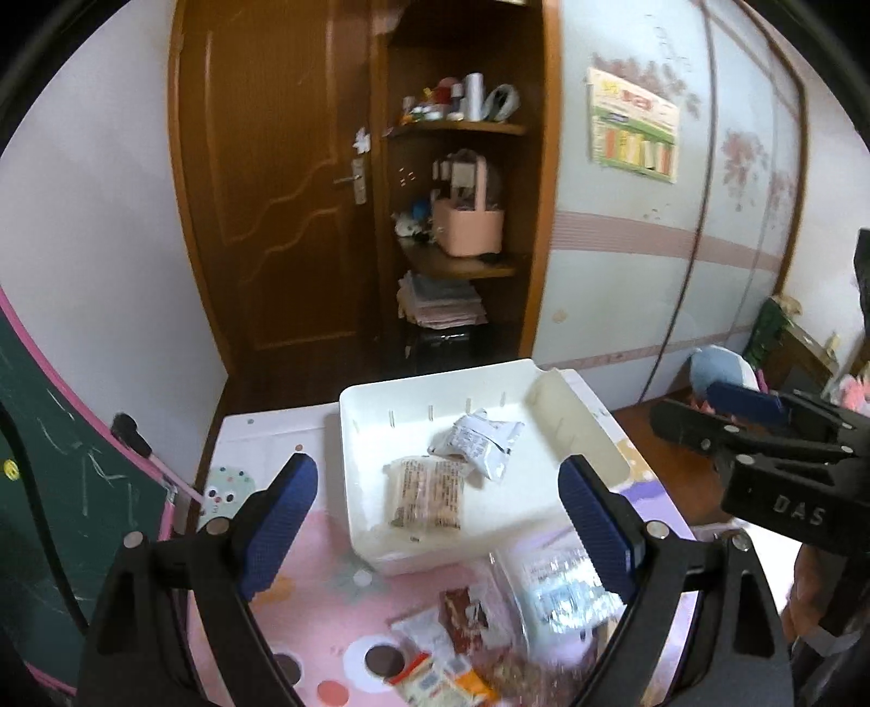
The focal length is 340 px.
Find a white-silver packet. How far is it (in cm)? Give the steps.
Pixel: (478, 443)
Opposite edges: (451, 428), (510, 453)
Size in pixels = √((510 − 451)² + (453 − 428)²) = 64 px
Actual size ≈ 8.3 cm
Distance = focal length × actual size ÷ size in pixels = 340 × 8.3 ÷ 64 = 44.1 cm
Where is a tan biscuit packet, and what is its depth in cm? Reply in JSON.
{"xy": [427, 491], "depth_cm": 36.4}
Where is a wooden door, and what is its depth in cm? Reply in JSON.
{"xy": [271, 190], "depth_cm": 109.7}
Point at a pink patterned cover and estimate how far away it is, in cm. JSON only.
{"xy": [327, 588], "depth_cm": 30.3}
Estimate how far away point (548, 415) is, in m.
0.495
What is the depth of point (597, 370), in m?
1.214
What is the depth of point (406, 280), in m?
1.347
